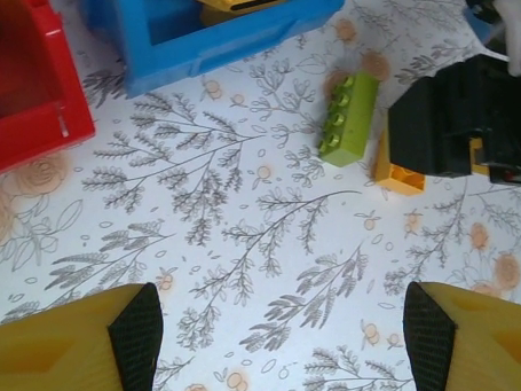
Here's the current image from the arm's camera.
Q: Moving the red bin at (8,153) horizontally to reach the green lego at (348,118): right or left?
A: right
Q: To get to the blue bin at (236,36), must the red bin at (8,153) move right or left in the picture?
A: right
Q: Which way, up or down in the image, would the blue bin at (236,36) have to slide to end up at the green lego at (348,118)?
A: down
Q: Toward the red bin at (8,153), does the blue bin at (236,36) need to move up or down in the image?
A: down
Q: Does forward motion of 8.1 inches put the gripper's fingertips on the far side of the point level with the red bin at (8,153)? Answer yes or no.
A: yes
